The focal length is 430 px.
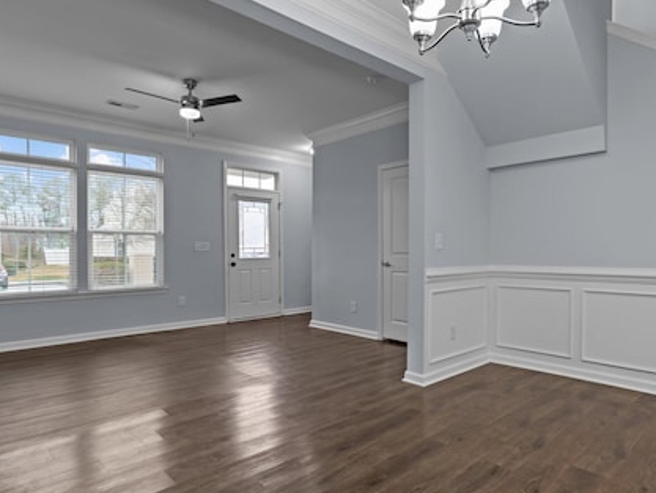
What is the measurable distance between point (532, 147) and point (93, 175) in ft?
17.3

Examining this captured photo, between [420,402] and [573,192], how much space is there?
7.40 feet

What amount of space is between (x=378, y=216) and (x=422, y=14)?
3364mm

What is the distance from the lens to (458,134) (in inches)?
153

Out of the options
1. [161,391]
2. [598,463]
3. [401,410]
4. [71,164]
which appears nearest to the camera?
[598,463]

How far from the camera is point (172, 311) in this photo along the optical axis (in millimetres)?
6489

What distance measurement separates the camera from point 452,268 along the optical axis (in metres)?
3.80

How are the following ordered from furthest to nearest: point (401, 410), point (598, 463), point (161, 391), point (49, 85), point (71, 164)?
point (71, 164) → point (49, 85) → point (161, 391) → point (401, 410) → point (598, 463)

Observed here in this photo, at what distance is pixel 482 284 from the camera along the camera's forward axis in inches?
161

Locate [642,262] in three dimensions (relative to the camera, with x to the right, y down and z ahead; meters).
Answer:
(2.52, 0.13, 3.17)

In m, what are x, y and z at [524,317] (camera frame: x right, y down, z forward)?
(1.89, 0.68, 3.91)

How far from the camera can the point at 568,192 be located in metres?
3.63

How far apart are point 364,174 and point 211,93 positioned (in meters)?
2.05

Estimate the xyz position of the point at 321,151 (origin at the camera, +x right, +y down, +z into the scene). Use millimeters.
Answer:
(-56, -1372, 6409)

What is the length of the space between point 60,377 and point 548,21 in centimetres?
496

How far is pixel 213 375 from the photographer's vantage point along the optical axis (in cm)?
402

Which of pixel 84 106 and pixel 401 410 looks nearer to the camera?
pixel 401 410

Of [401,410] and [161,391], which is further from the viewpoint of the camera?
[161,391]

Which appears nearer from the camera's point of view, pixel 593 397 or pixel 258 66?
pixel 593 397

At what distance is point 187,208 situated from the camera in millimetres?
6644

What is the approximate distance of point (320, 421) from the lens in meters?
2.83

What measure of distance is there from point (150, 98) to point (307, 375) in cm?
354

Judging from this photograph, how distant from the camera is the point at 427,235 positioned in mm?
3596
